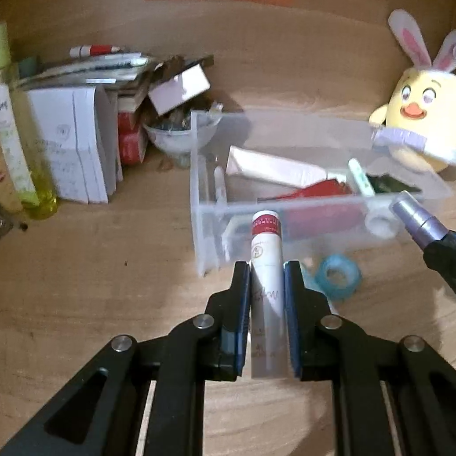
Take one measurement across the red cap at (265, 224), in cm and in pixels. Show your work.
Actual size ≈ 1.4 cm
Endpoints: (252, 224), (280, 224)
Size in the image = 280 − 252 = 28 px
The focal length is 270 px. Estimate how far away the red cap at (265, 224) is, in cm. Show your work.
Distance from the camera = focal length × actual size / size in the image = 270 × 1.4 / 28 = 13.5 cm
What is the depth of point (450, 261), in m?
0.13
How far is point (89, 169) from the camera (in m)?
0.23
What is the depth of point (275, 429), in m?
0.13
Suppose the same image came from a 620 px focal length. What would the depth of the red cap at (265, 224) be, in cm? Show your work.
Distance from the camera = focal length × actual size / size in the image = 620 × 1.4 / 28 = 31.0 cm
